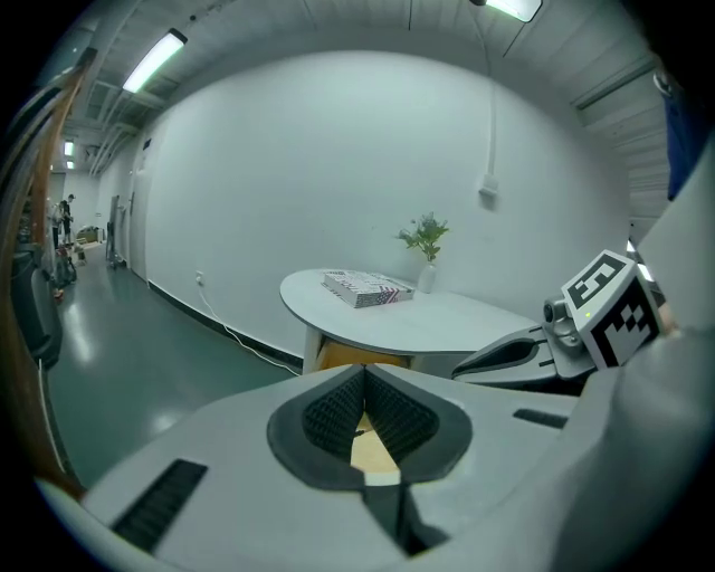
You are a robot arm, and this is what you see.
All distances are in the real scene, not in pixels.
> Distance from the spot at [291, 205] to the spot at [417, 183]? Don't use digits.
Twenty-six inches
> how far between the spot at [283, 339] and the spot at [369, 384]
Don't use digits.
Forty-two inches
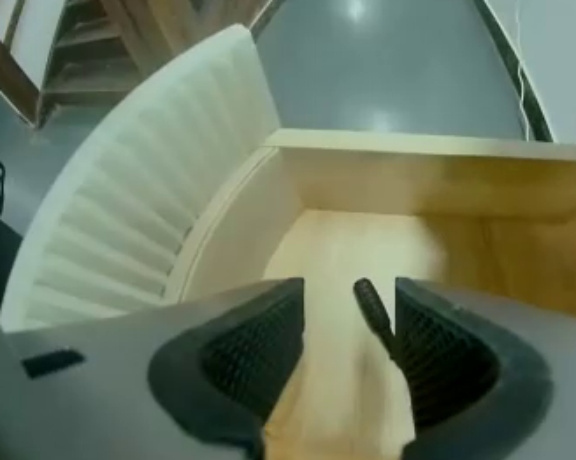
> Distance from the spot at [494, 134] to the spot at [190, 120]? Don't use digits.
Forty-two inches
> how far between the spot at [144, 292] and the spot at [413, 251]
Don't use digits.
Eight inches
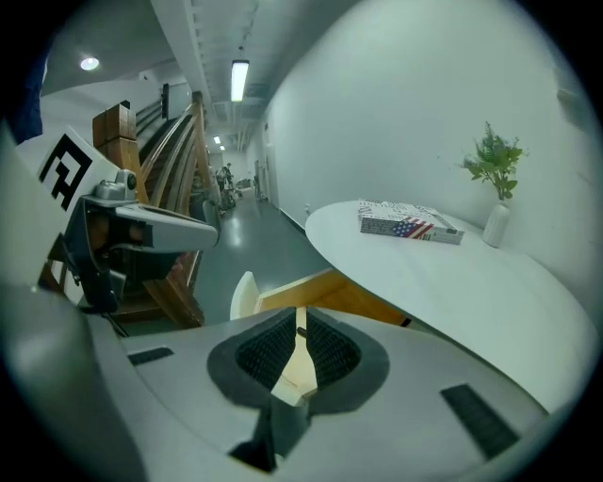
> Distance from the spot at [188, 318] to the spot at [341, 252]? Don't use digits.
Thirty-nine inches
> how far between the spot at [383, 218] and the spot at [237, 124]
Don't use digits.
One hundred eighty-two inches
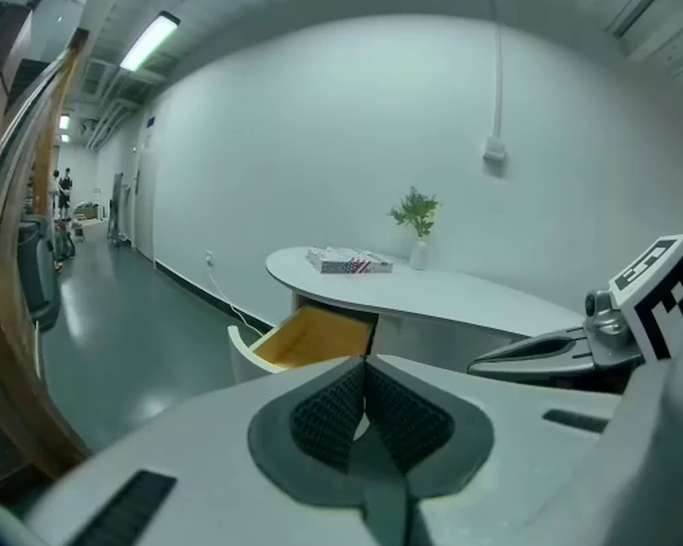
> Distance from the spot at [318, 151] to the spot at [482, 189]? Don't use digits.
Thirty-three inches
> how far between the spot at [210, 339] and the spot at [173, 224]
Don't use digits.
Forty-nine inches
